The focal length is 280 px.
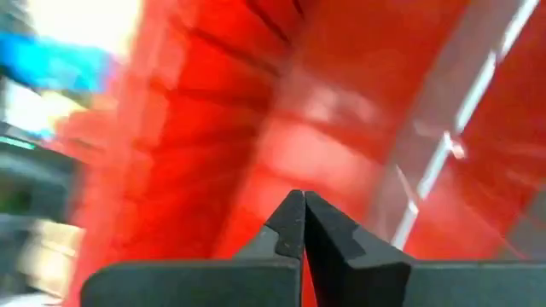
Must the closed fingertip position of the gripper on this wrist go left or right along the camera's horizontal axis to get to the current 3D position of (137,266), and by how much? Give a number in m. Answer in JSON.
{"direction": "left", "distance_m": 0.028}

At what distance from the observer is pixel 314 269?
86 mm

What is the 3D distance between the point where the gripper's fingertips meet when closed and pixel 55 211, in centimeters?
22.1

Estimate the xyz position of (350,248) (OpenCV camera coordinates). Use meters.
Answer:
(0.017, 0.021, 0.063)

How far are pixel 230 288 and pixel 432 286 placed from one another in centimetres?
2.7

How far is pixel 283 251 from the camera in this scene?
0.203ft

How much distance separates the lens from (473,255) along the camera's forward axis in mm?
216

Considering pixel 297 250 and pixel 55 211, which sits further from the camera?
pixel 55 211

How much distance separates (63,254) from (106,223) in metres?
0.397

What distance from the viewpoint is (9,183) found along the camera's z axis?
0.667 ft

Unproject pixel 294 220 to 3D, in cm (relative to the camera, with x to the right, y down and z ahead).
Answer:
(0.5, 1.9, 7.8)

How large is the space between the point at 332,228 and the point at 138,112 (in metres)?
0.087

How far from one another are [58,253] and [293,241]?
19.49 inches

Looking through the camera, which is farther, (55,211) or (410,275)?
(55,211)

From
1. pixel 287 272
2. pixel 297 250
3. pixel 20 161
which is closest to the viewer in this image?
pixel 287 272

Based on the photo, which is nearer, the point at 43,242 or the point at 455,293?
the point at 455,293

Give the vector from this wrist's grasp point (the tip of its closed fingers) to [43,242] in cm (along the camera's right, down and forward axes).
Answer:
(-36.1, 11.4, 30.6)

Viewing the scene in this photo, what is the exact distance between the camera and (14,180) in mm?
205

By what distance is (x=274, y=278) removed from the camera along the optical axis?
3.6 centimetres

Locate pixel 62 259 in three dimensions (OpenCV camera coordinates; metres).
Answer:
(-0.319, 0.157, 0.412)

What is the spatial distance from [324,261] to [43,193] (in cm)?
24.1

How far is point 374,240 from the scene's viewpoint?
2.65 inches

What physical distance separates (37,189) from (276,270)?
10.12 inches

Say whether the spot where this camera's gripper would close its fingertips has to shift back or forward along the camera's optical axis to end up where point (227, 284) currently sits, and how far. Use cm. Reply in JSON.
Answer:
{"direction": "back", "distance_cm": 7.3}

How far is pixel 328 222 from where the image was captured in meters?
0.077

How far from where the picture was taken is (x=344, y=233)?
7.1 centimetres

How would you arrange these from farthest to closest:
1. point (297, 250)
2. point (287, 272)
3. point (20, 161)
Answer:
point (20, 161), point (297, 250), point (287, 272)
